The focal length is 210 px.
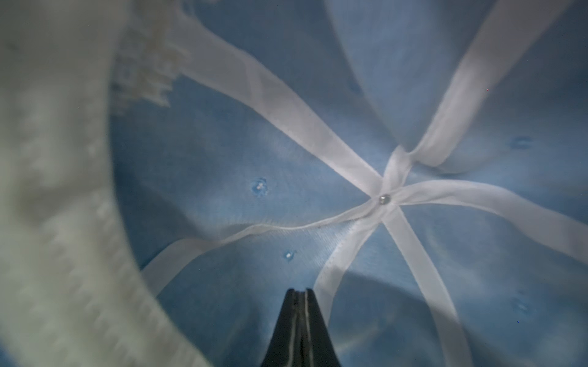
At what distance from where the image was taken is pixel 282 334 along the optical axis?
0.225 feet

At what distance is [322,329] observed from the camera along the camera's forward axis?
0.228 feet

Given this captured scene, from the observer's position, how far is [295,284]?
5.10 inches

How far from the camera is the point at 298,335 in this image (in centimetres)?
6.9
